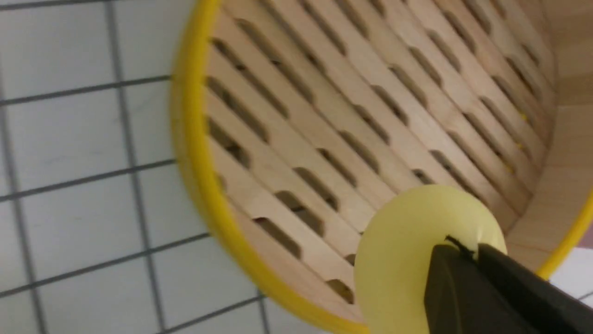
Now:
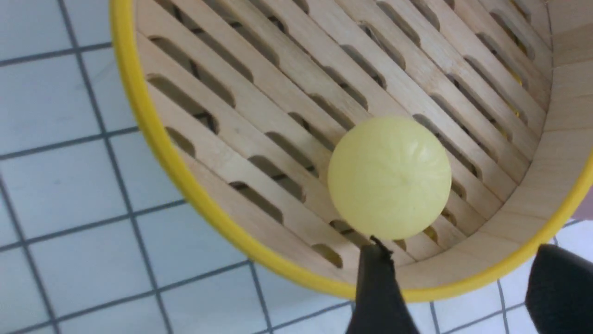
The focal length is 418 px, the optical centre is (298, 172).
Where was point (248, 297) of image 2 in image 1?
out of view
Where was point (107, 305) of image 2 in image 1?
out of view
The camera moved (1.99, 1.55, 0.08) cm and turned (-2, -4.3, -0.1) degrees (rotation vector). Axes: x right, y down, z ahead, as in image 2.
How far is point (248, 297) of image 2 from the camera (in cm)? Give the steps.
Same point in image 1: out of view, so can't triangulate
Depth by eye ≈ 22.3 cm
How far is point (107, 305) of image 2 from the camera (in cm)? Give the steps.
Same point in image 1: out of view, so can't triangulate
Depth by eye ≈ 20.4 cm
